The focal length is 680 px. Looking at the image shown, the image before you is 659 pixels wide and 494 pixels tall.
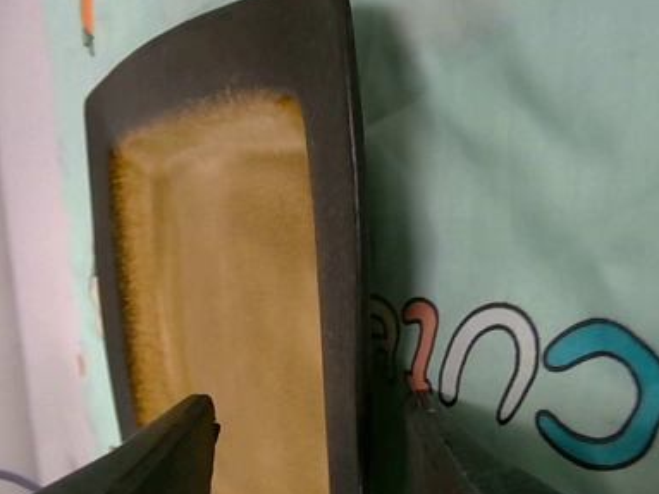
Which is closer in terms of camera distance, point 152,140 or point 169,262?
point 152,140

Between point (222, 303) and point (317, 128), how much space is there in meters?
0.104

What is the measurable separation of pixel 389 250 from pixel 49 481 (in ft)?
2.117

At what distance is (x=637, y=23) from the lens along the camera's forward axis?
10.4 cm

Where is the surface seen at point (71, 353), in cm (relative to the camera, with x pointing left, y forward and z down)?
(19.0, 49.5, 7.9)

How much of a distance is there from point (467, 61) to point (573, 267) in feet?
0.150

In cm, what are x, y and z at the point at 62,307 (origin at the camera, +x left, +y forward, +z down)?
(19.7, 49.9, 4.5)

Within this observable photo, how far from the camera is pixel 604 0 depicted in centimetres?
10.9

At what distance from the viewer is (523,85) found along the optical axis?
12.3 cm

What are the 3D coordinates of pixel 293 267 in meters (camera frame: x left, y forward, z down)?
(0.010, 0.190, 0.006)

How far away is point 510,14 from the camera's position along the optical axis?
0.125 metres

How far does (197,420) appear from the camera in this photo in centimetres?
12.3

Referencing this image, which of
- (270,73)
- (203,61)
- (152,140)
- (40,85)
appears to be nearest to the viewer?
(270,73)

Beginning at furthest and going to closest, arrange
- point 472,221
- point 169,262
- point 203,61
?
point 169,262
point 203,61
point 472,221

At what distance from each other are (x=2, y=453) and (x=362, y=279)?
70.3 cm

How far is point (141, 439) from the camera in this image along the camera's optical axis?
0.109 metres

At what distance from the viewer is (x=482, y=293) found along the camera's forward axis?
135 mm

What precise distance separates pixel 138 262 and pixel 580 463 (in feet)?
0.698

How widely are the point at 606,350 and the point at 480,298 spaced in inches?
1.15

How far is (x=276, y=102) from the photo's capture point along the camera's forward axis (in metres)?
0.167

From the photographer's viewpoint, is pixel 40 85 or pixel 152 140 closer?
pixel 152 140

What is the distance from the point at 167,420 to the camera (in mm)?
121

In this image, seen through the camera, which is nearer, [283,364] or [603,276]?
[603,276]
